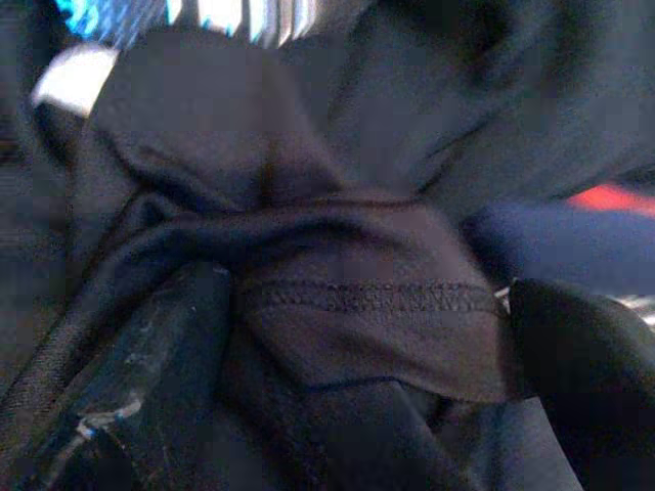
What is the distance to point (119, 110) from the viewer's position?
0.097 metres

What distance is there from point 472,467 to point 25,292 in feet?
0.349

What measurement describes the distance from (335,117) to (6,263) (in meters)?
0.089

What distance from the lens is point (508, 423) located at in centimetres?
9.2

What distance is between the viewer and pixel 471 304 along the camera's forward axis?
89mm

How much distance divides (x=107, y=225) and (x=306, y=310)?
0.051m

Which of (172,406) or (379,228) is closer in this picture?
(172,406)

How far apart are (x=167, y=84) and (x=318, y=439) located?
3.46 inches

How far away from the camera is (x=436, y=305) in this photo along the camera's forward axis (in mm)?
89

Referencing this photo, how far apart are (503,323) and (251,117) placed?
0.077 meters

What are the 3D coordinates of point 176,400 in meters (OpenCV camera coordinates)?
(-0.025, 0.025, 0.066)

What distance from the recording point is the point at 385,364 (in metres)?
0.086

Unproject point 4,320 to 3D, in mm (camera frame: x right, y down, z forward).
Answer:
(-74, 17, 94)

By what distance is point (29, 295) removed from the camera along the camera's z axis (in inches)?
3.77

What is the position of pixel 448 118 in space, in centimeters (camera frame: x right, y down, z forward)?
(3.4, -3.6, 11.9)

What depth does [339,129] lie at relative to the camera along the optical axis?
0.117 m

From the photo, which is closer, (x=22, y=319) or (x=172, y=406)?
(x=172, y=406)

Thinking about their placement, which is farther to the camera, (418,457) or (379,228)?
(379,228)

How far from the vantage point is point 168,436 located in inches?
2.52

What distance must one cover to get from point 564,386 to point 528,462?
0.070 ft

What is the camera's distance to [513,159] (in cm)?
11.7
